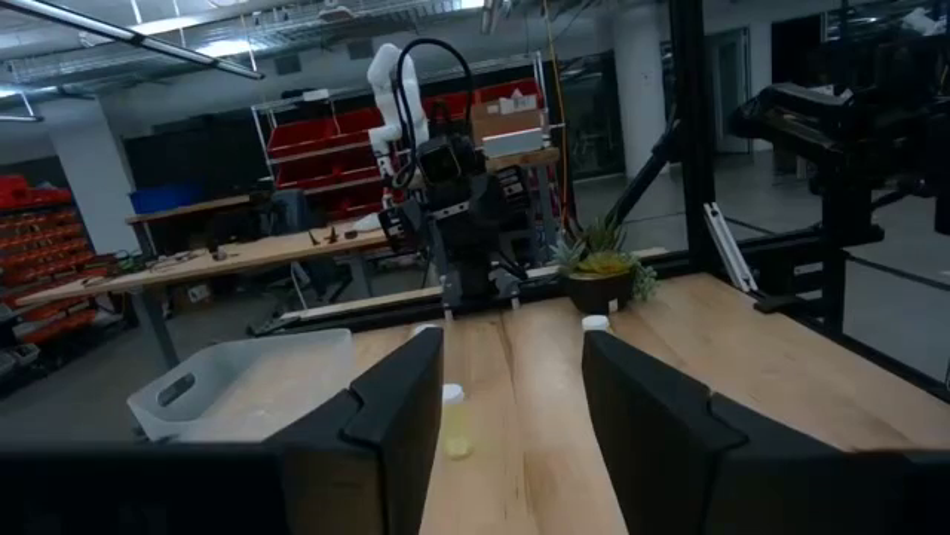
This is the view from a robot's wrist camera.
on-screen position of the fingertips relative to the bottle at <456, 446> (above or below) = Above.
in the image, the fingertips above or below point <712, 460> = Above.
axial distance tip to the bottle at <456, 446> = 238 mm.
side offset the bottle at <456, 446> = 30 mm left.
